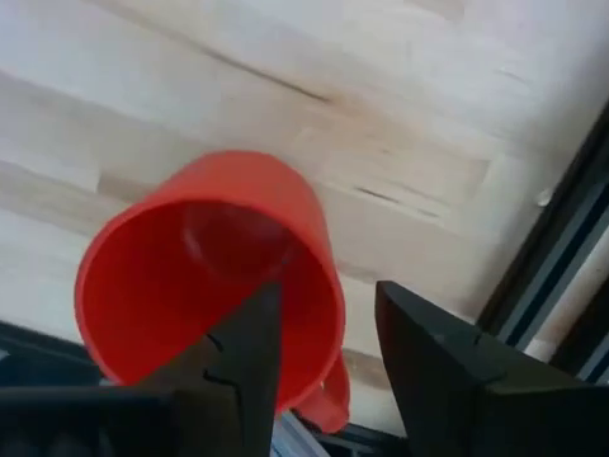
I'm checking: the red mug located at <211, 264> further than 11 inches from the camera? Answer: no
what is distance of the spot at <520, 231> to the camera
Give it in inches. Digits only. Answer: 8.5
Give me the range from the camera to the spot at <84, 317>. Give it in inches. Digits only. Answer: 4.9
